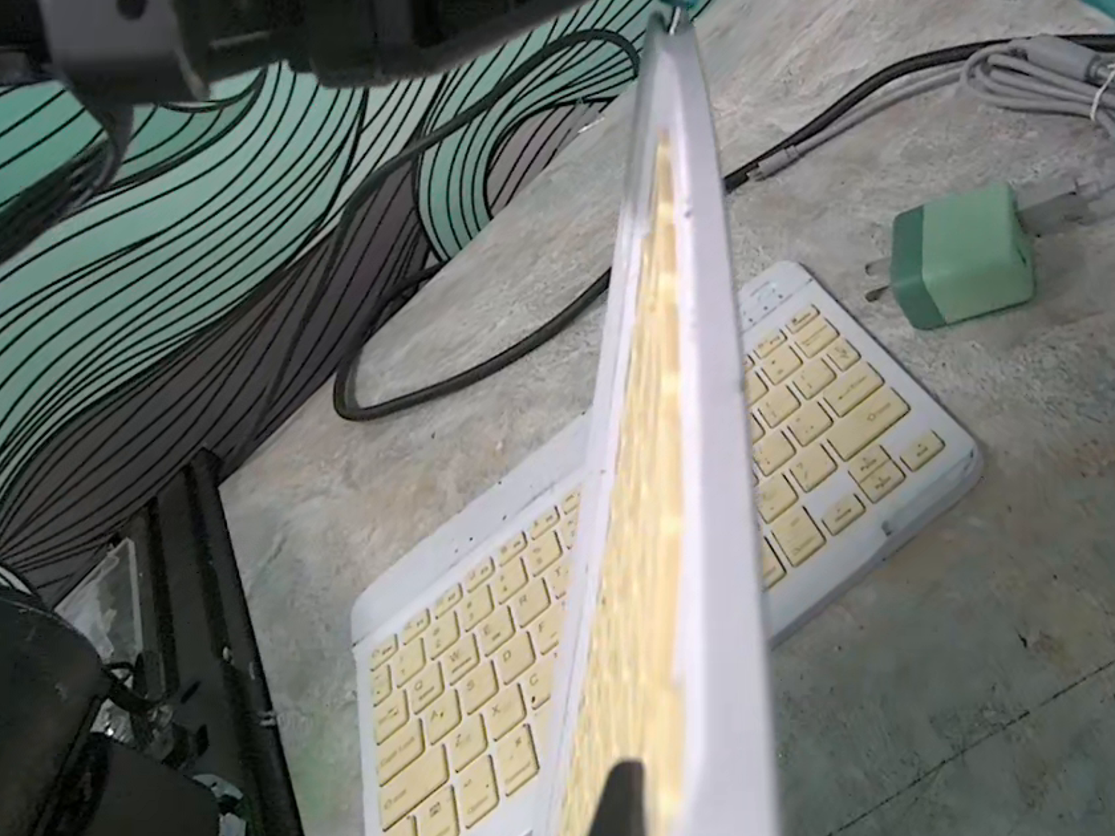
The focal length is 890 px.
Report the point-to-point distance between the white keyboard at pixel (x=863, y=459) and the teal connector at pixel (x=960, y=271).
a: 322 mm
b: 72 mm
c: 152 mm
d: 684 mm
b
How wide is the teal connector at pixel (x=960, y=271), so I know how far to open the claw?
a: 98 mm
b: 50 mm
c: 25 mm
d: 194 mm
b
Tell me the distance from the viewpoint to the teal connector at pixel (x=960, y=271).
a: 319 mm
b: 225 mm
a
